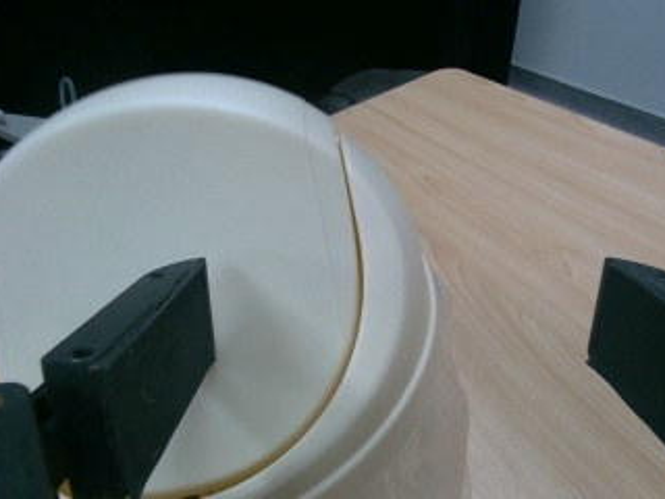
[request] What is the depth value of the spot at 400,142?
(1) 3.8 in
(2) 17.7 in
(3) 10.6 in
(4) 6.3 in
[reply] (2) 17.7 in
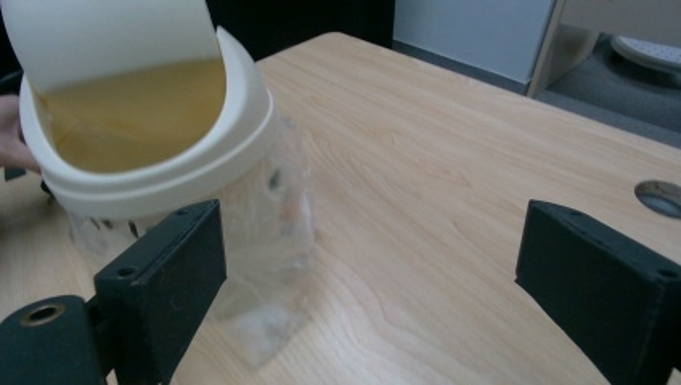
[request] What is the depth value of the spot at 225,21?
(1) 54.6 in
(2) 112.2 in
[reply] (1) 54.6 in
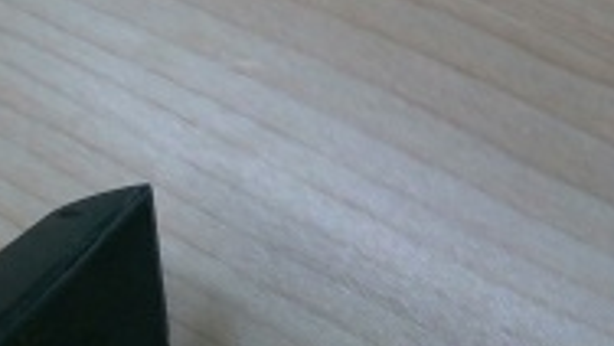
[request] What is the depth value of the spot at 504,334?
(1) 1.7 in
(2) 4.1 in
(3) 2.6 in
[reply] (2) 4.1 in
